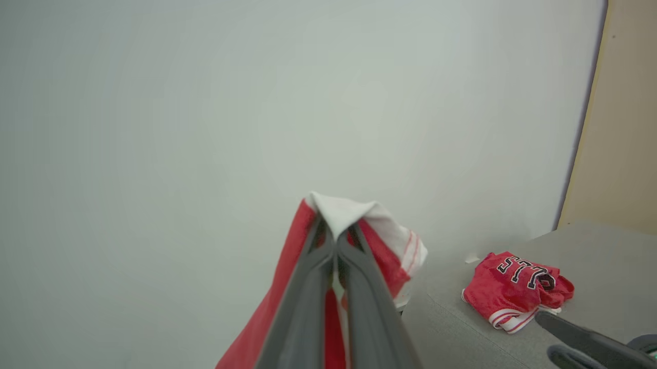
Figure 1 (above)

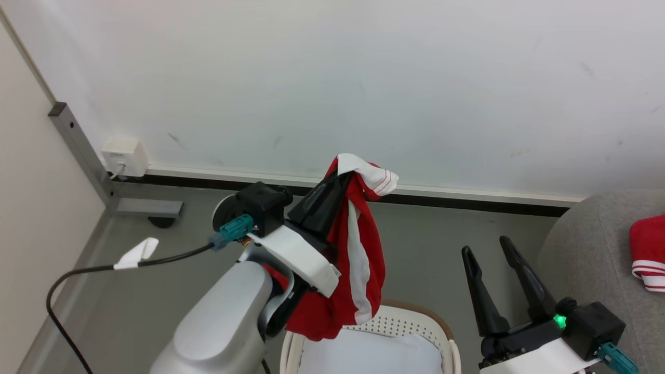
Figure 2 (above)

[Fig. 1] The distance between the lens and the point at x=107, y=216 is 45.2 cm.
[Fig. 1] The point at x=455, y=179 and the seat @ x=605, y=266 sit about 46.5 cm from each other.
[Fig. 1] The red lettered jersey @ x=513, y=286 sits 47.1 cm from the camera.
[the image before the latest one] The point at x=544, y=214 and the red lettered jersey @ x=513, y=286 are 125.3 cm apart.
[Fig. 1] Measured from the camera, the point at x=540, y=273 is 44.9 cm away.
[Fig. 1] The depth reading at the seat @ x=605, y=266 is 60.4 cm.
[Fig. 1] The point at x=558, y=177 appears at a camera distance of 133.9 cm.
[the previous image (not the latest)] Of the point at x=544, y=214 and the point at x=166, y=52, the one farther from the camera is the point at x=544, y=214.
